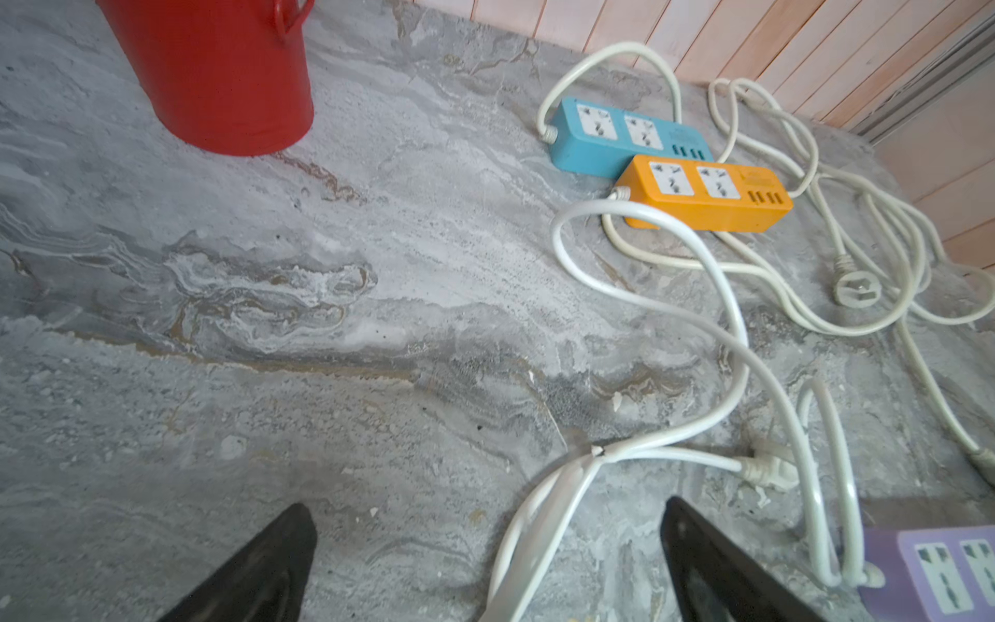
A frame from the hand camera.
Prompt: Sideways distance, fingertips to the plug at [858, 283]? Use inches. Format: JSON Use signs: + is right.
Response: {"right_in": 14.2}

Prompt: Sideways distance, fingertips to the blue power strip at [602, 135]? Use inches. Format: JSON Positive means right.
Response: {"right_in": 3.8}

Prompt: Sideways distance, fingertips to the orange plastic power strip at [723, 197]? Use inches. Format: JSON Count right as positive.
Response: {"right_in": 7.9}

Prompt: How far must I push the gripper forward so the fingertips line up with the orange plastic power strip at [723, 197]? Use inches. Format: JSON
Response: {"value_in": 9.7}

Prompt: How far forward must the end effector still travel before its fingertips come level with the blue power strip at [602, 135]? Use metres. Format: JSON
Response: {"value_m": 0.265}

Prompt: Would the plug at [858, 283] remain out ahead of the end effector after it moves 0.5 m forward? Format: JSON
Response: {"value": false}

